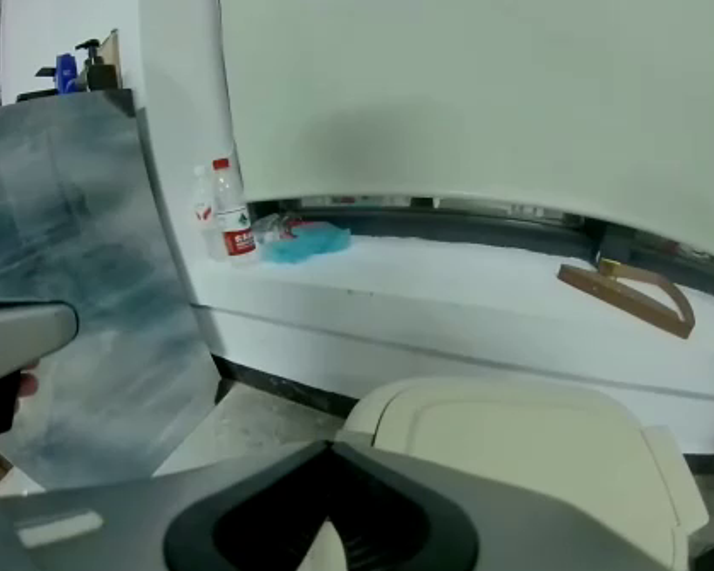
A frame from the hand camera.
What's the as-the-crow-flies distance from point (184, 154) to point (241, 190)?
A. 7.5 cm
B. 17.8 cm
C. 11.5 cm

B.

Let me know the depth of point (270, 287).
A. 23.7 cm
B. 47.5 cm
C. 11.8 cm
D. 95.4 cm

B.

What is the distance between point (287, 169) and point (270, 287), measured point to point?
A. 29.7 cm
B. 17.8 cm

A.

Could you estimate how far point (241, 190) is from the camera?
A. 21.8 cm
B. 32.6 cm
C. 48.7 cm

C.

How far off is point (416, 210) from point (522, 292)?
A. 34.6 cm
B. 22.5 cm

A.

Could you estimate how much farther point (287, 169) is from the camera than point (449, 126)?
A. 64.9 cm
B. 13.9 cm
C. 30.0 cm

B.

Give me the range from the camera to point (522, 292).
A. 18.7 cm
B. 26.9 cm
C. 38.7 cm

C.

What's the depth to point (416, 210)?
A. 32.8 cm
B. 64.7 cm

B.

